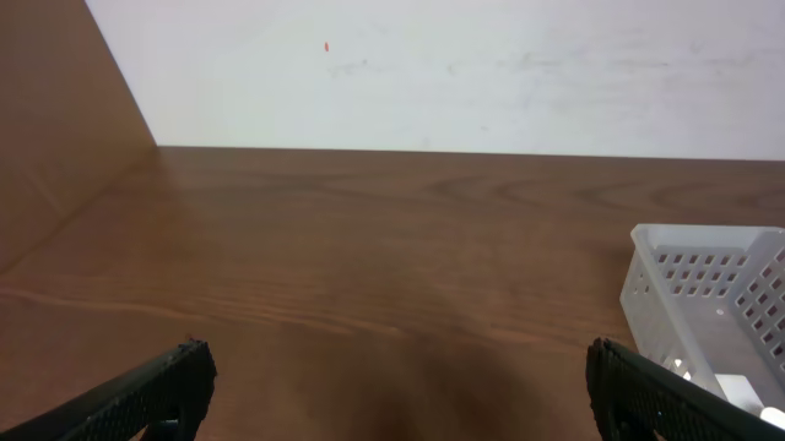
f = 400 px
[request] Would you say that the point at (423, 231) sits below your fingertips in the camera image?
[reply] No
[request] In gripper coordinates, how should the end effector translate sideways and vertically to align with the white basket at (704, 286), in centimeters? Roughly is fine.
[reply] 30 cm right; 15 cm down
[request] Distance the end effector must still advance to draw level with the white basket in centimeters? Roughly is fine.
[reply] Approx. 24 cm
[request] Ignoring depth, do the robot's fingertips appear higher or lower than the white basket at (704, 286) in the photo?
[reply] Lower
